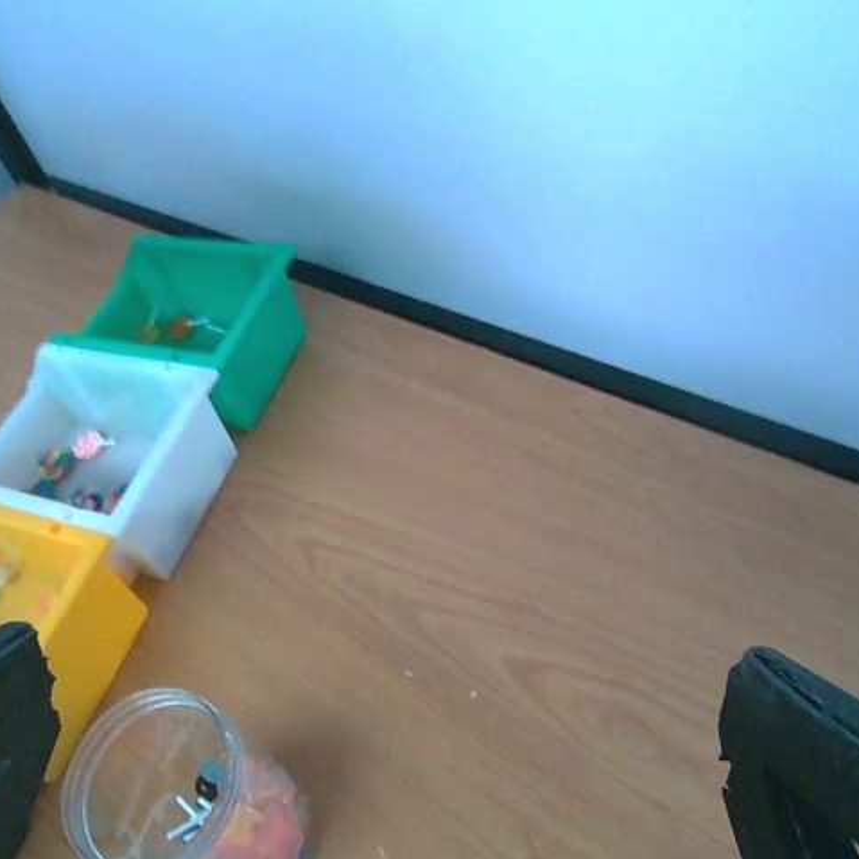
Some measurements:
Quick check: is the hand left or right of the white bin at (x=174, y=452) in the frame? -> right
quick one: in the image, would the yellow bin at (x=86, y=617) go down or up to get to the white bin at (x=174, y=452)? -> up
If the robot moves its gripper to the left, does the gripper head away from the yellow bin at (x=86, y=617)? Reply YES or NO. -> NO
